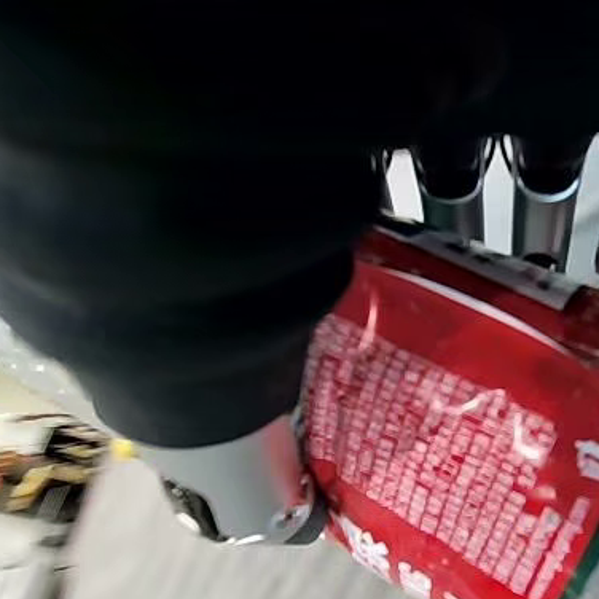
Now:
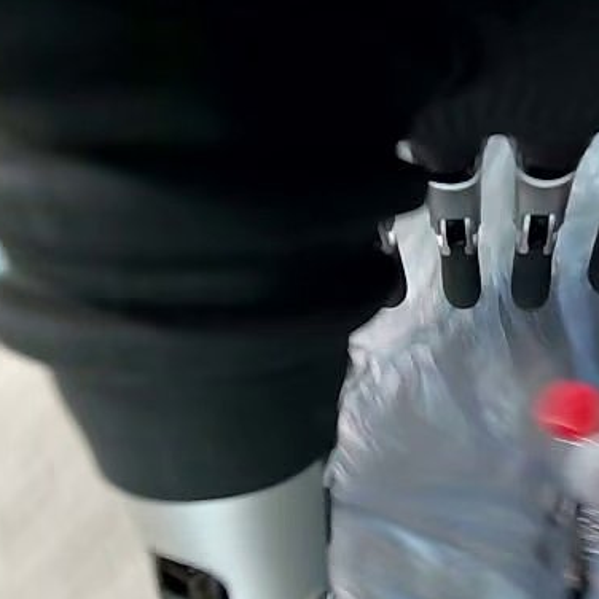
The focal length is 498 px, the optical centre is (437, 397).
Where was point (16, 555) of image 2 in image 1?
out of view
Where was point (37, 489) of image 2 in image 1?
[275, 581]
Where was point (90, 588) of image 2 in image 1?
out of view
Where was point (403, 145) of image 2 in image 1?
on the gripper
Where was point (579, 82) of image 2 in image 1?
on the gripper
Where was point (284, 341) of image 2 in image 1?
on the gripper
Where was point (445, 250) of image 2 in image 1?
moved
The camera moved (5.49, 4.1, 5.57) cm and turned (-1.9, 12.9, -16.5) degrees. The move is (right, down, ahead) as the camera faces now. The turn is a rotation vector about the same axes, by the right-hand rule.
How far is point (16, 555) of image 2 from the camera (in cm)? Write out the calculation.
Match in image 1: out of view, so can't triangulate
Estimated depth ~ 78.2 cm
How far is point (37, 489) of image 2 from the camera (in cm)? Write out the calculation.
Match in image 1: (275, 581)
Lens distortion: small
Corrected for the turn = (275, 581) rotated by (1.9, -12.9, 16.5) degrees = (92, 507)
Parallax in x = 92 - 37 = 55 px
Pixels from centre = 92 - 437 = -345 px
Depth = (focal length * move right - pixels from centre * move ahead) / parallax = (498 * 5.49 - (-345) * 5.57) / 55 = (2734.02 - (-1921.65)) / 55 = 4655.67 / 55 = 84.6 cm
